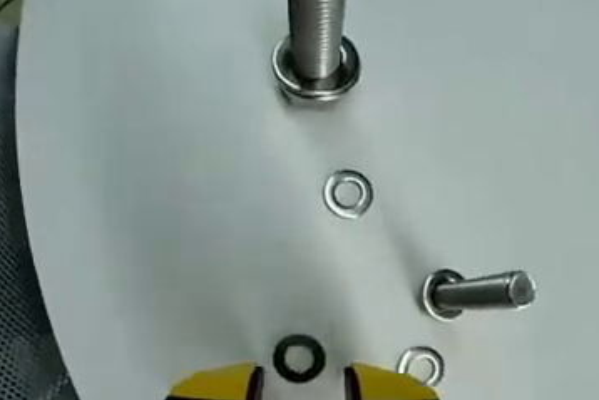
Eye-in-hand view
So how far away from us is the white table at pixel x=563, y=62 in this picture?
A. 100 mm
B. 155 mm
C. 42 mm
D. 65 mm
B
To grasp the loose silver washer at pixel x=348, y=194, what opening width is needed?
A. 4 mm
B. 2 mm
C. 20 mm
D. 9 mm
C
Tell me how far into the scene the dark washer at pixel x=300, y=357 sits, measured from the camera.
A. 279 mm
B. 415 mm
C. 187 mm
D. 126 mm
D
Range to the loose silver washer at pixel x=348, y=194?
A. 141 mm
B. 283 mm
A
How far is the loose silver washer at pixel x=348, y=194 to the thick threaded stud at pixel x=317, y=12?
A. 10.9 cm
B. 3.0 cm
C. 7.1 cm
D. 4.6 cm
C
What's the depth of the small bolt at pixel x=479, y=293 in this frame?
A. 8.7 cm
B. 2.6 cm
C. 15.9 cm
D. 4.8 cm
A
